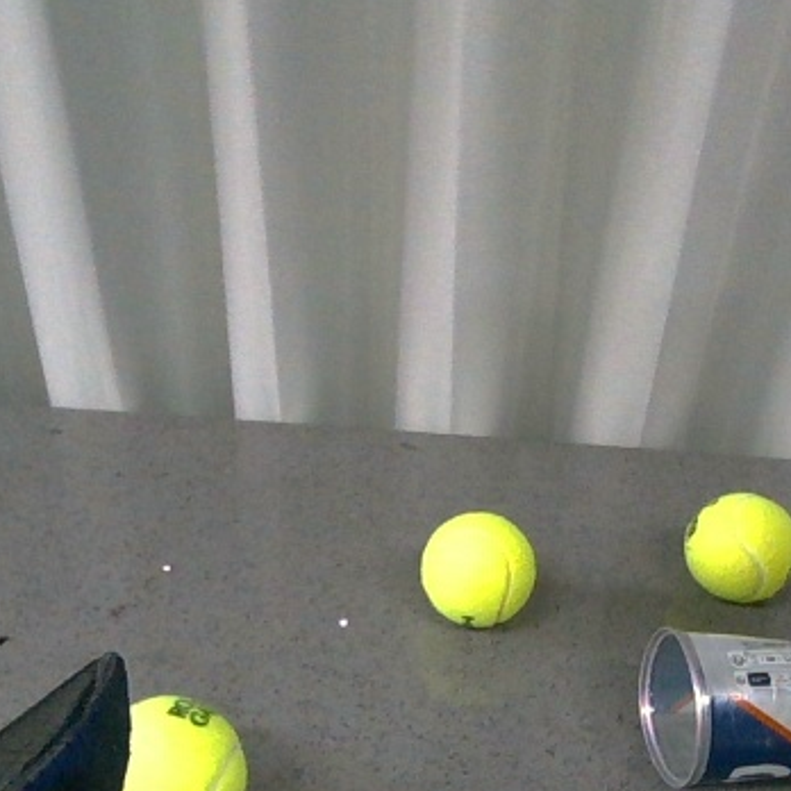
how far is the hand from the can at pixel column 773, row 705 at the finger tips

0.339 metres

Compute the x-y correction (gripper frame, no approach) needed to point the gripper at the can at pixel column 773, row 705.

right: 0.153 metres, down: 0.207 metres

